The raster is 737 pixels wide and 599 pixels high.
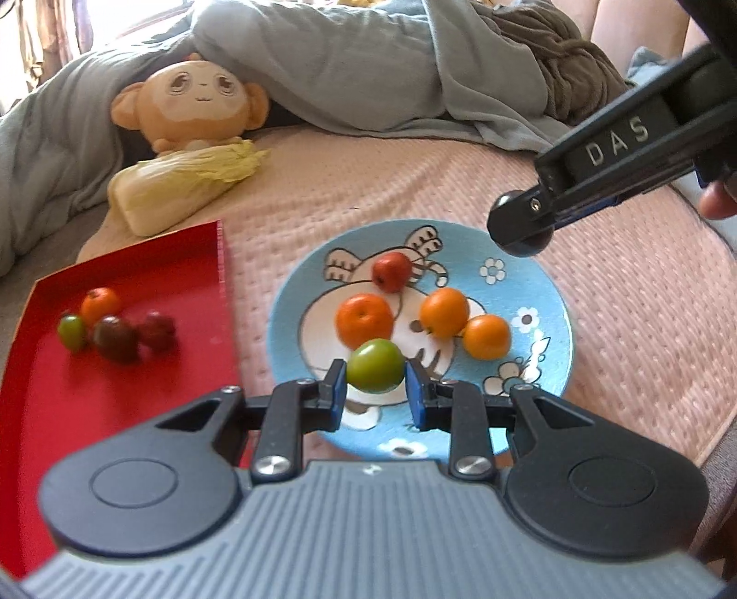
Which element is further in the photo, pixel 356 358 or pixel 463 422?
pixel 356 358

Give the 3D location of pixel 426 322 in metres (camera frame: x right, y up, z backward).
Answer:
(0.035, -0.025, -0.225)

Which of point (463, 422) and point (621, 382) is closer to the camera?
point (463, 422)

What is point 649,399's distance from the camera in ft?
0.594

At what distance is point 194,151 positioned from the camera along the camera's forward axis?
0.342 meters

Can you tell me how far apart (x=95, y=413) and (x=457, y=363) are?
274 millimetres

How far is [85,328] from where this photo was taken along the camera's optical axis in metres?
0.219

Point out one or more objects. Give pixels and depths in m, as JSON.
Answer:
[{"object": "red fruit", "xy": [392, 272], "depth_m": 0.253}, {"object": "blue cartoon plate", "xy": [295, 314], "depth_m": 0.235}, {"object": "small green fruit", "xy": [374, 365], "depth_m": 0.145}, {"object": "red tray", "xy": [138, 392], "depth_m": 0.200}, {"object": "dark fruit", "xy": [115, 339], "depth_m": 0.198}]

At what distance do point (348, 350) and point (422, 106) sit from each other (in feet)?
1.313

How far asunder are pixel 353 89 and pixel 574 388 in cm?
46.1

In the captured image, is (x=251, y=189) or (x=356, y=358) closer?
(x=356, y=358)

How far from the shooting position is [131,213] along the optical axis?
297mm

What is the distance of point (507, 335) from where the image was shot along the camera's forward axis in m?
0.207

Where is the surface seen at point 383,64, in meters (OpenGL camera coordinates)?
(0.015, 0.327, -0.434)

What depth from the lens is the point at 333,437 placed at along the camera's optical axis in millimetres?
159

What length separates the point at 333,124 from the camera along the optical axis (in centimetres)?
47.7

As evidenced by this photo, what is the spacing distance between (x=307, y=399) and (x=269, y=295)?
0.576ft

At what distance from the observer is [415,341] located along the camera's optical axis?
23.5cm
